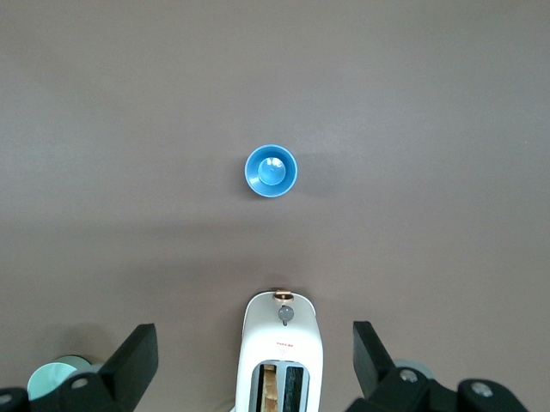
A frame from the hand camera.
depth of the blue cup at (270, 167) - 24 inches.
width across the blue cup at (270, 167) - 4 inches.
